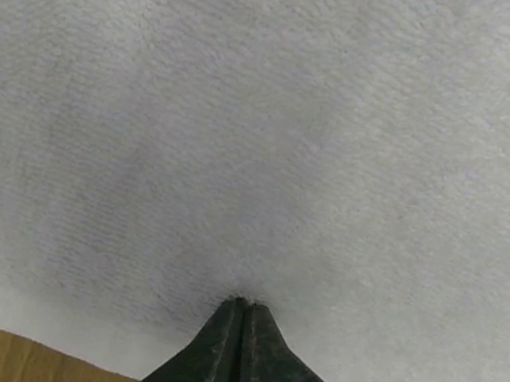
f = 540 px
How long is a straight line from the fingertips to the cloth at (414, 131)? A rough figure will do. 7 cm
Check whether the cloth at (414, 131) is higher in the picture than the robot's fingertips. yes
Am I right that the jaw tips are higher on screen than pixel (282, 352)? yes
